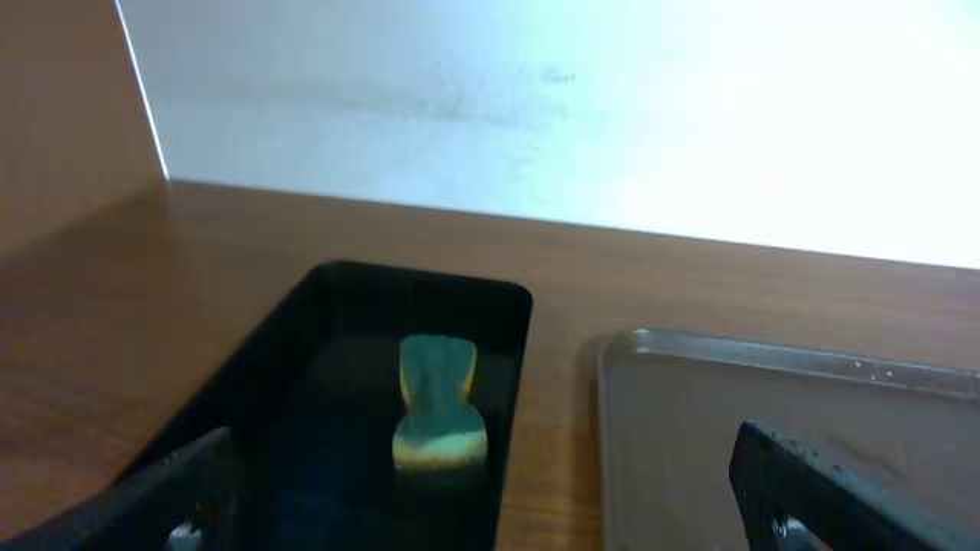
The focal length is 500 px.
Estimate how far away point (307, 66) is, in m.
0.593
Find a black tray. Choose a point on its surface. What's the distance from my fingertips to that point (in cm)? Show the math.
Where the fingertips would meet: at (486, 452), depth ≈ 9.5 cm
Black tray: at (303, 397), depth ≈ 35.4 cm
Forward = object depth - fingertip depth = 35.4 - 9.5 = 25.9 cm
Right of the fingertips ≈ -13.3 cm
Down from the fingertips ≈ 5.2 cm
Distance = √(forward² + right² + down²) = √(25.9² + (-13.3)² + 5.2²) = 29.6 cm
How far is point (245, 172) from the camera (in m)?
0.682
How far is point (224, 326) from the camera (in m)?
0.419
